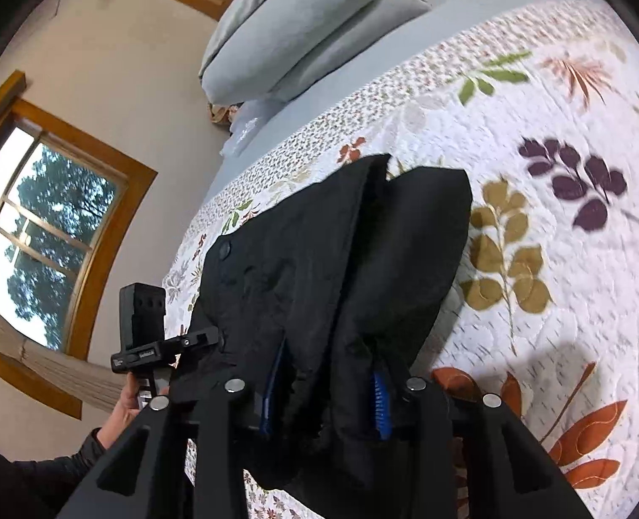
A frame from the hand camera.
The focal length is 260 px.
- Compute the norm of the vector from the spot at [240, 125] to the spot at [448, 117].
A) 45 cm
B) 68 cm
C) 102 cm
D) 153 cm
- C
- How far is the spot at [262, 395] from the spot at [531, 310]?
A) 20 cm
B) 14 cm
- B
- What distance is there between the spot at [145, 278] and the spot at [475, 236]?
A) 64 cm
B) 107 cm
C) 177 cm
D) 294 cm
- C
